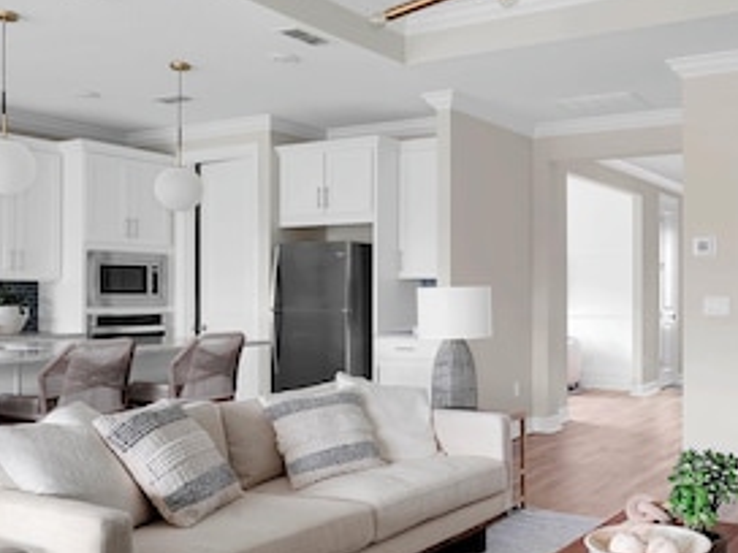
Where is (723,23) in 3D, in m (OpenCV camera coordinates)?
(1.76, -1.27, 4.00)

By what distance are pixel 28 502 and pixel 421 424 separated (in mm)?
1732

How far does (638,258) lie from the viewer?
9395mm

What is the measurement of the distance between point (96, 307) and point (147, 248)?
636mm

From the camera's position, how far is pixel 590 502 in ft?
14.6

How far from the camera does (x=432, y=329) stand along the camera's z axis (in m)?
4.35

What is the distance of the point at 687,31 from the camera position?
4.17 meters

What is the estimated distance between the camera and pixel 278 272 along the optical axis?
22.4 ft

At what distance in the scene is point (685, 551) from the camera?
207cm

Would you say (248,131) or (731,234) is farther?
(248,131)

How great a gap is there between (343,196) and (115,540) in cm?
439

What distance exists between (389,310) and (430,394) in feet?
7.24

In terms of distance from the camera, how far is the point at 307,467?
3427 millimetres

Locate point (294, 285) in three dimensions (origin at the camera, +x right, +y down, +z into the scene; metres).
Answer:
(-0.51, 0.07, 6.66)

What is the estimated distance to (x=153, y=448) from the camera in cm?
297

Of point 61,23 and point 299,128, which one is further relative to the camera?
point 299,128

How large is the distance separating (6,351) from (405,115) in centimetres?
315

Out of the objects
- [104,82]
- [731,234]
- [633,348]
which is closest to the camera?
[731,234]

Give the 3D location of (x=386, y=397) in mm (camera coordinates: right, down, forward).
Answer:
(99, 542, 3897)

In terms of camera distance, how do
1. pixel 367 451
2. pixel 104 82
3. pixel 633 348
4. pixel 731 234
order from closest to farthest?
pixel 367 451, pixel 731 234, pixel 104 82, pixel 633 348

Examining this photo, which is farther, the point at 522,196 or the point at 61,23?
the point at 522,196

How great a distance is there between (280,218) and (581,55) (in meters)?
2.99

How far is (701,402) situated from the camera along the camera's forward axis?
472 centimetres
